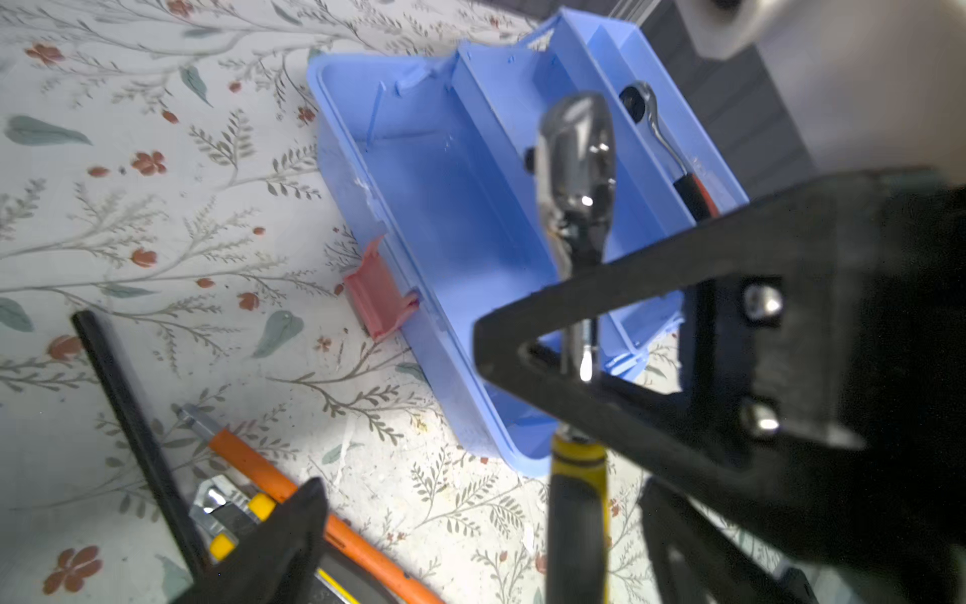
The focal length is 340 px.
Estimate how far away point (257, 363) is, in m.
0.201
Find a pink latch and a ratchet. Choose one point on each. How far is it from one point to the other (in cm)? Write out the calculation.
Pink latch: pixel (379, 301), depth ≈ 22.5 cm
Ratchet: pixel (575, 172), depth ≈ 8.4 cm
Difference across the image ≈ 9.6 cm
Depth difference = 22.5 − 8.4 = 14.1 cm
Straight-line distance = √(difference across the image² + depth difference²) = √(9.6² + 14.1²) = 17.1 cm
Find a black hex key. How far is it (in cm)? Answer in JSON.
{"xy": [136, 434], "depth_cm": 16.3}
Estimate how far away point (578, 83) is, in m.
0.267
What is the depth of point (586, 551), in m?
0.091
